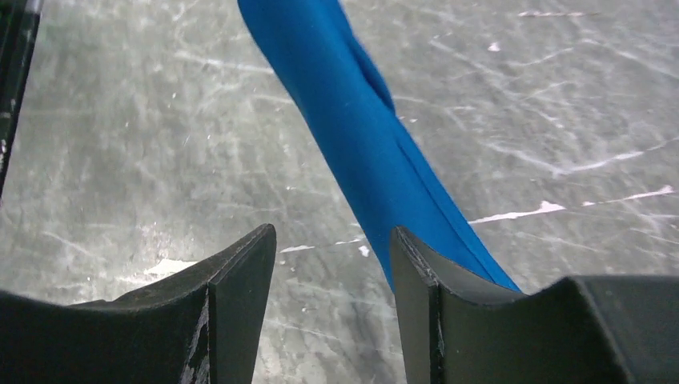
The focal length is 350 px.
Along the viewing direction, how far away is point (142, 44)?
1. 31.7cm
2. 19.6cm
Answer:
1.
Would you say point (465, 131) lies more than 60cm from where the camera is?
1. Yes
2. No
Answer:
2.
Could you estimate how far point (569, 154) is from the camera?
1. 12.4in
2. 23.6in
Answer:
1.
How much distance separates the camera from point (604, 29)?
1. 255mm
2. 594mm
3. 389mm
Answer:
3.
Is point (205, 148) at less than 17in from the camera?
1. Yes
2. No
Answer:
1.
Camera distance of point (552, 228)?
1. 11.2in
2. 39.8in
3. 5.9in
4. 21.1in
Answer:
1.
